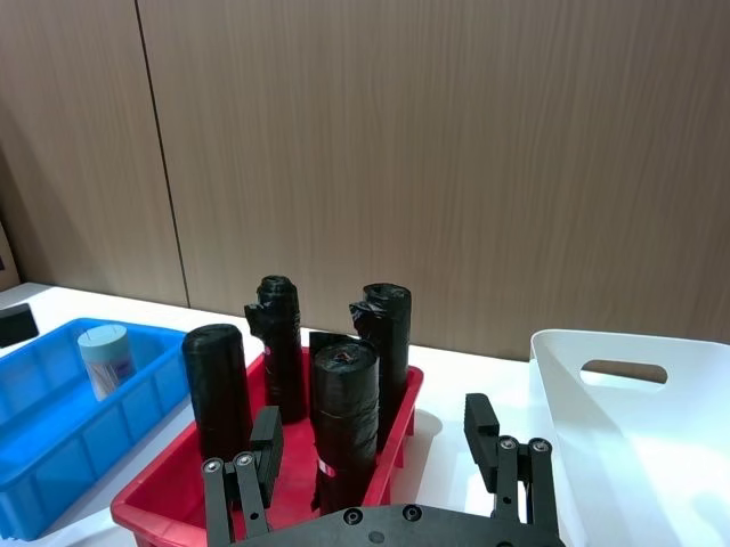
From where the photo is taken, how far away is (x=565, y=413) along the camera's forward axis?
46.3 centimetres

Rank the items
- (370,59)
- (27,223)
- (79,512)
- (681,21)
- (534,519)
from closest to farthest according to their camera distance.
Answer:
(534,519), (79,512), (681,21), (370,59), (27,223)

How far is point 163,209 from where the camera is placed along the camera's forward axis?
2.342ft

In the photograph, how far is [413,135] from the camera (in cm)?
54.7

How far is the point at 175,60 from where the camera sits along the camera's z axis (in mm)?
617

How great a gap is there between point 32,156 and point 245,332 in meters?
0.488

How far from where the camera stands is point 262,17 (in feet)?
1.828

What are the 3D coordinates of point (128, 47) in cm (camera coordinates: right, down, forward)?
(-33.3, -32.2, 63.1)

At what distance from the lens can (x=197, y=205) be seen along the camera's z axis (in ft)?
2.268

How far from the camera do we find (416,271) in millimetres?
611

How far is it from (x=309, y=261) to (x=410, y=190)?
0.609 ft

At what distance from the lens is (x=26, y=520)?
0.351m

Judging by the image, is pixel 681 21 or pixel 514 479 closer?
pixel 514 479

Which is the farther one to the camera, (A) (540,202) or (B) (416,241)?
(B) (416,241)

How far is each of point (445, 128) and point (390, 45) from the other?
11.5 cm

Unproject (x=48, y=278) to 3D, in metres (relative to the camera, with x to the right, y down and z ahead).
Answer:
(-0.610, 0.009, 0.863)

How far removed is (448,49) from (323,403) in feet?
1.346

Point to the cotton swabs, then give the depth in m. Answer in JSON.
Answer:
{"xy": [104, 356], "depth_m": 0.493}
